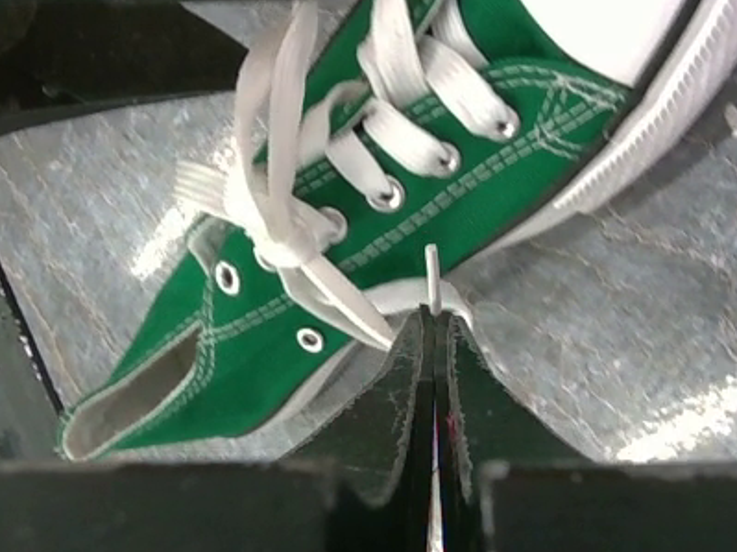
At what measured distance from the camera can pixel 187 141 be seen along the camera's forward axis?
30.9 centimetres

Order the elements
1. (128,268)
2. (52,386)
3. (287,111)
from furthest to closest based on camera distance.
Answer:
1. (52,386)
2. (128,268)
3. (287,111)

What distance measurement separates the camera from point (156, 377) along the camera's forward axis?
24.6 centimetres

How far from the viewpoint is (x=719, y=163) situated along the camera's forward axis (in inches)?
6.97

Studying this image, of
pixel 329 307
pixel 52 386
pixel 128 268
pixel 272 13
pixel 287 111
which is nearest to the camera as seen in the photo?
pixel 287 111

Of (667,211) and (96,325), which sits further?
(96,325)

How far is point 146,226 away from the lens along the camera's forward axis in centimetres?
33.6

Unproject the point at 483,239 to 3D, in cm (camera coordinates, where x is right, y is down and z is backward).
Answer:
(3.1, -1.0, -19.0)

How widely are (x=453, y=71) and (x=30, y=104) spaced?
114mm

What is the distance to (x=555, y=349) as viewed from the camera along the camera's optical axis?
0.710ft

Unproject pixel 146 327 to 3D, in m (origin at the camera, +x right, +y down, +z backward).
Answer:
(-0.077, 0.018, -0.263)

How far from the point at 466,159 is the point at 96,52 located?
11.1 cm

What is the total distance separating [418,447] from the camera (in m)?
0.085

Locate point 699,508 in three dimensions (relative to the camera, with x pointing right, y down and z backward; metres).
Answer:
(0.015, 0.011, -0.032)

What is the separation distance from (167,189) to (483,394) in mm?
251

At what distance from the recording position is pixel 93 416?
0.246 m

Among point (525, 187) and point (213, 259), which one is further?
point (213, 259)

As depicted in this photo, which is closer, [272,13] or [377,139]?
[377,139]

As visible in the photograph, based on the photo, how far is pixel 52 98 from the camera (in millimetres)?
200

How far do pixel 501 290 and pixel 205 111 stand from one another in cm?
14.9

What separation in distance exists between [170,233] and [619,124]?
219 mm

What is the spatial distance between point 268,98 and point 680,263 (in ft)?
0.379

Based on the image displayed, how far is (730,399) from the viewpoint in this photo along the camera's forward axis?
185 millimetres
